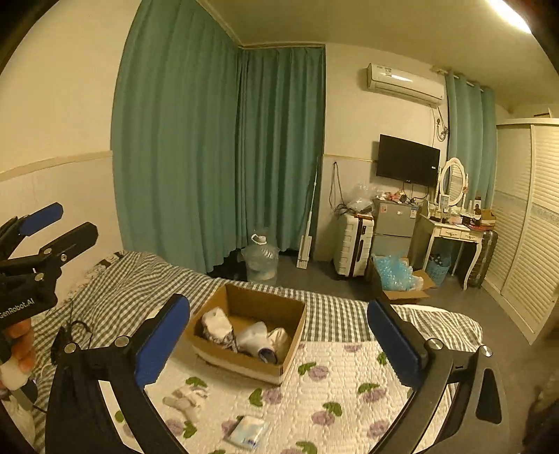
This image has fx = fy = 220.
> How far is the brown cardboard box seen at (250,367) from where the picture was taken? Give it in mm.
360 millimetres
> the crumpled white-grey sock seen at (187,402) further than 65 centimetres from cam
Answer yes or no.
no
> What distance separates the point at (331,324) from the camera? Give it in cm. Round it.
55 centimetres
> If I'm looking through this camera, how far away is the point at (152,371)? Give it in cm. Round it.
6 centimetres
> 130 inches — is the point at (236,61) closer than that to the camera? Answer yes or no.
yes
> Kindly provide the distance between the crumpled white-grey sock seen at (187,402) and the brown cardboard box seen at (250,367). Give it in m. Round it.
0.18 metres
